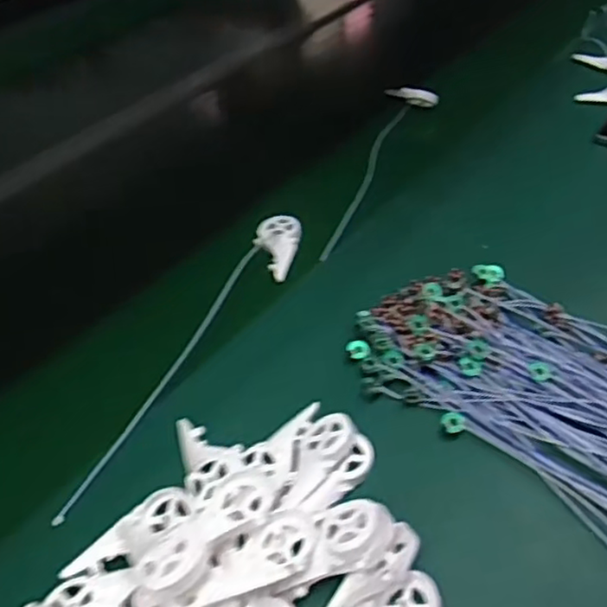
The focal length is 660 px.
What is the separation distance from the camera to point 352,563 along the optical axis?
44.7 cm

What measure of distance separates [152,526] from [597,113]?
0.711 meters

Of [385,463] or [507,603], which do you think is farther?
[385,463]

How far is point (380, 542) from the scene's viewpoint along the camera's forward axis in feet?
1.478

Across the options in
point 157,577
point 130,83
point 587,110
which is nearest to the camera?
point 157,577

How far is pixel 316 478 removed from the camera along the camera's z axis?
510mm

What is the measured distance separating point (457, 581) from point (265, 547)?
0.513 ft

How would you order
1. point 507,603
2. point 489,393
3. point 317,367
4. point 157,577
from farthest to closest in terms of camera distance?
point 317,367
point 489,393
point 507,603
point 157,577

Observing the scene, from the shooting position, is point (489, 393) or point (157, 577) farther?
point (489, 393)

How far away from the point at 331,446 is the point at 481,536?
13.6 cm

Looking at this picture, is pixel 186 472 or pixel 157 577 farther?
pixel 186 472

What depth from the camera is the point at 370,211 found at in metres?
0.756

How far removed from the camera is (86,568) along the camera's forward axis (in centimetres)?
49.4

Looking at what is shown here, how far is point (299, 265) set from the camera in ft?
2.348

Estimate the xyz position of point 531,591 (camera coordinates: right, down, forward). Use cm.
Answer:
(16.7, 20.9, 48.1)

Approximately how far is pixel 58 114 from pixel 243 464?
3.720ft

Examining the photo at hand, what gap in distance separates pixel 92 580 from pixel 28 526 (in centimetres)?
8.4

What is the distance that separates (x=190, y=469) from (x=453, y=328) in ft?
0.819

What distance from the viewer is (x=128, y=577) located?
467 mm

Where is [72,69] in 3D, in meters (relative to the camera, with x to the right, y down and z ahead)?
(-0.473, -0.488, 1.396)

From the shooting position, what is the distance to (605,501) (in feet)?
1.539

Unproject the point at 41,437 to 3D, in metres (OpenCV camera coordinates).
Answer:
(-0.230, 0.117, 0.631)

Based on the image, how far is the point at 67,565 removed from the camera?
0.500m
